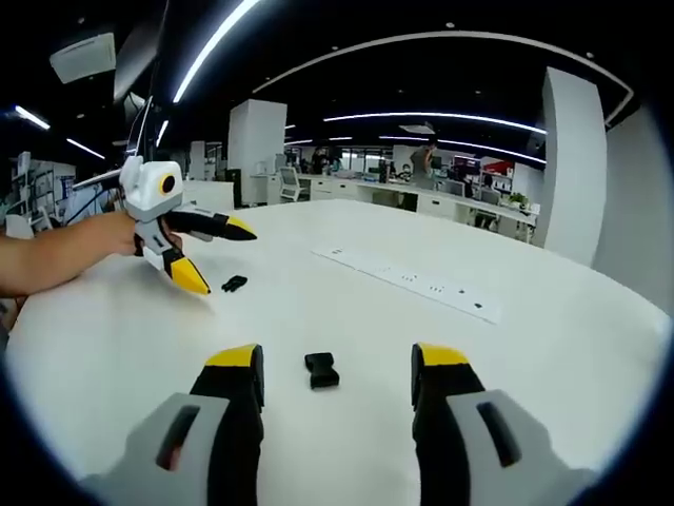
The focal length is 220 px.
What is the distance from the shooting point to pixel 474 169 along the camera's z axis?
11.567ft

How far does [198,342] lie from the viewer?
0.492ft

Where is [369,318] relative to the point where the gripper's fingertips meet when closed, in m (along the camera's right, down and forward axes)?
(0.020, 0.008, 0.076)

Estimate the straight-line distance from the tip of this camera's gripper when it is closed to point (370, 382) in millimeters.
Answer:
37

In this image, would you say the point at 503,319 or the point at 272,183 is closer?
the point at 503,319

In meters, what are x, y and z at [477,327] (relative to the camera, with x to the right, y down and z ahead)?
(0.145, 0.077, 0.186)

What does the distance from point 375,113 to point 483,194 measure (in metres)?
2.833

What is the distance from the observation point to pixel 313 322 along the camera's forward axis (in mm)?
195

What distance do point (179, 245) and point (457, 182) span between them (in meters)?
3.891

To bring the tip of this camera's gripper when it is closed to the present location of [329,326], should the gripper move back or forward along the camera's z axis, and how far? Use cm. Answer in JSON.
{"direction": "forward", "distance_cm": 6.4}

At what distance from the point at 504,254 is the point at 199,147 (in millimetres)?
6339

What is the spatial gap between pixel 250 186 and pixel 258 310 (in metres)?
4.605

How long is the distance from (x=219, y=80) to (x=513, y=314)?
15.431 feet

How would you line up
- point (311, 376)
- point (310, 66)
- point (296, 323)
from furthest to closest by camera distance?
point (310, 66) → point (296, 323) → point (311, 376)

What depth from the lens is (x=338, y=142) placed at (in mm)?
4824

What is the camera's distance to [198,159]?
4590 millimetres

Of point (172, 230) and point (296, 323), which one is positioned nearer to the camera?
point (296, 323)

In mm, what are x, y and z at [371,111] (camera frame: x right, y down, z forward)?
(773, -3102, 4136)

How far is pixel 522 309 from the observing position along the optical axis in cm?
20.8

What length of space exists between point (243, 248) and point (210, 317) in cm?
19.0

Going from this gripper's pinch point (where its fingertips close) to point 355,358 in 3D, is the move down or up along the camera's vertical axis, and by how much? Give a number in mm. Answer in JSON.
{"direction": "down", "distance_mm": 25}

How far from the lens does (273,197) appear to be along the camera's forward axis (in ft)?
11.826

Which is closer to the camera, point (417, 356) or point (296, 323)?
point (417, 356)

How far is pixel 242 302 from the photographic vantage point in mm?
214

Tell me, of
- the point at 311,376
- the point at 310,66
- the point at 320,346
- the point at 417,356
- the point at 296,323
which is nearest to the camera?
the point at 417,356

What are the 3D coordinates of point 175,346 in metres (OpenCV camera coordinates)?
(-0.134, 0.078, 0.138)

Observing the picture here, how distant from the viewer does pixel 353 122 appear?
182.16 inches
